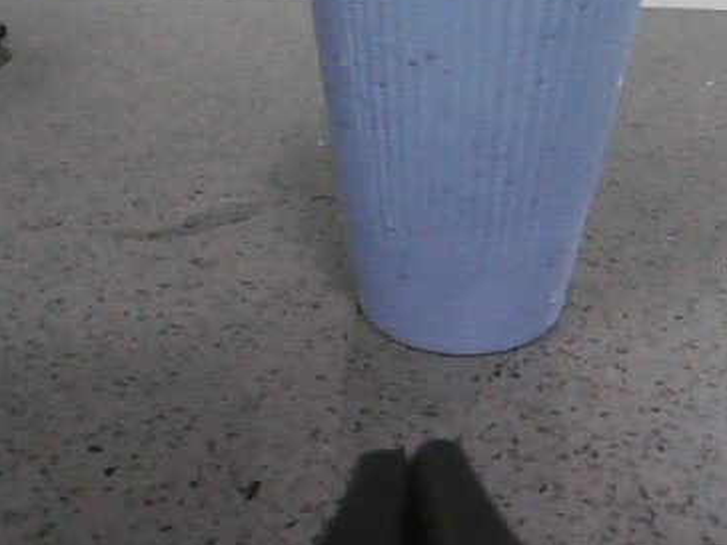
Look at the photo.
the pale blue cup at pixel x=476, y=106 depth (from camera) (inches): 8
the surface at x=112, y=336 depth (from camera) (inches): 10
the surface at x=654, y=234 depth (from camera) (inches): 12
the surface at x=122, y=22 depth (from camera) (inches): 20
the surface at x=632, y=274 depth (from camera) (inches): 11
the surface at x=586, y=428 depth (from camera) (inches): 9
